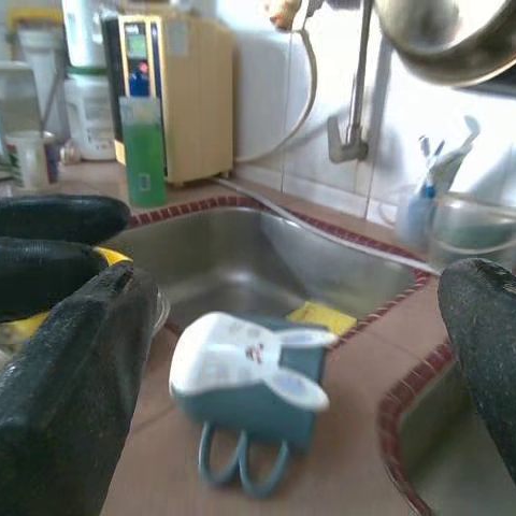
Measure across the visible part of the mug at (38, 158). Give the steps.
True size ≈ 7.6 cm
Endpoints: (11, 162), (56, 156)
Apparent size = sqrt((56 - 11)^2 + (162 - 156)^2) = 45 px
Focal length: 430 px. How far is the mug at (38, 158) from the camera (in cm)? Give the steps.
Depth = focal length * true size / apparent size = 430 * 7.6 / 45 = 72.6 cm
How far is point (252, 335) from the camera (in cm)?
27.8
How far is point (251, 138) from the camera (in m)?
0.86
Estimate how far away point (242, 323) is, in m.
0.29
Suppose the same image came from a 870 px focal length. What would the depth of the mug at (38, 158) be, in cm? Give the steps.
Depth = focal length * true size / apparent size = 870 * 7.6 / 45 = 146.9 cm
